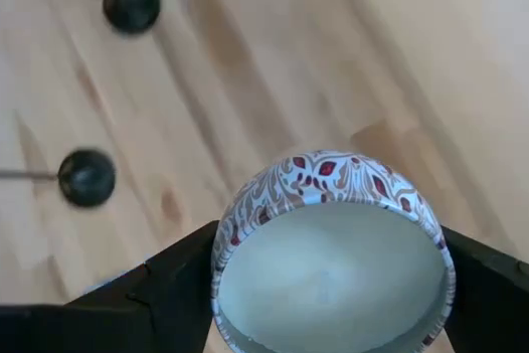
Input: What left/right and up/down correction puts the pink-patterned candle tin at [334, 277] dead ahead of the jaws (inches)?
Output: 0.0 inches to the right, then 0.1 inches down.
